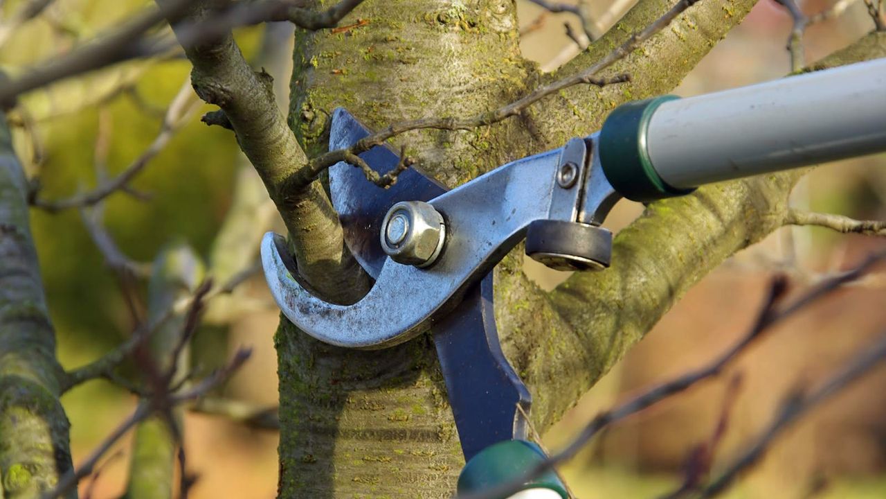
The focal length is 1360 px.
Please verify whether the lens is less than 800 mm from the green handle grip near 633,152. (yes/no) Yes.
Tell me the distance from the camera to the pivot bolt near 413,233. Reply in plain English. It's 563 mm away.
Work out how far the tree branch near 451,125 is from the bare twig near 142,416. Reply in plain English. approx 163 mm
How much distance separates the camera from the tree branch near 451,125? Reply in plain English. Somewhere near 535 mm.
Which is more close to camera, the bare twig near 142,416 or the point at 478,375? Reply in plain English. The bare twig near 142,416 sits closer.
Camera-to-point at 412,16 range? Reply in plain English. 653 mm, roughly.
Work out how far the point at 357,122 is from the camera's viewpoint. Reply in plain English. Around 633 mm.
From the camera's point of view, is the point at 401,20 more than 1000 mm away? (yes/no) No.
